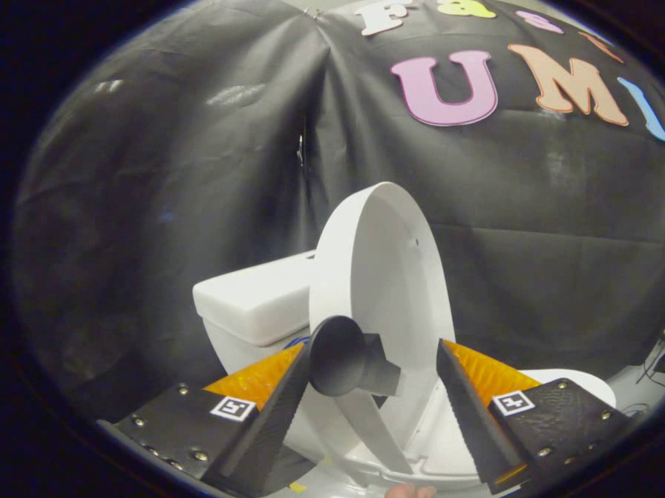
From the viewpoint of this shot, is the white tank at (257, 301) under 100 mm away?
nope
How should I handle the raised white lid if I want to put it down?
Lower it slowly and gently.
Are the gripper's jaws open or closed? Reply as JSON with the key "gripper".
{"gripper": "open"}
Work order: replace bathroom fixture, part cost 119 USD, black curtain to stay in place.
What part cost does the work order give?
The work order gives a part cost of 119 USD.
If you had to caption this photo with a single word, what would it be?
Toilet
